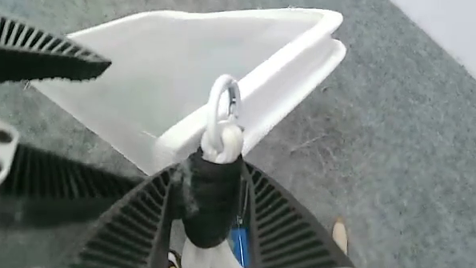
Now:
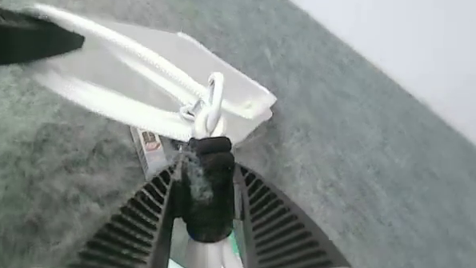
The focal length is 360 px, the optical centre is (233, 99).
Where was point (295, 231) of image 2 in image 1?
on the gripper
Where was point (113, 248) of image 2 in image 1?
on the gripper
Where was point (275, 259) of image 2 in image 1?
on the gripper
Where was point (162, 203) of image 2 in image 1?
on the gripper
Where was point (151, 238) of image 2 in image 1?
on the gripper
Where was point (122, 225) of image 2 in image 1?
on the gripper
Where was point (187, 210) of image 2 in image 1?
on the gripper
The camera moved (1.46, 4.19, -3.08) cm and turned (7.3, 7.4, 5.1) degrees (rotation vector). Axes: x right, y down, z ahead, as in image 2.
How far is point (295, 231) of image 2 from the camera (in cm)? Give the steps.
Same point in image 1: it moves with the camera, so can't triangulate
Depth by eye ~ 9.3 cm
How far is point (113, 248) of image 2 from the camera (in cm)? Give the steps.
Same point in image 1: it moves with the camera, so can't triangulate
Depth by eye ~ 8.5 cm
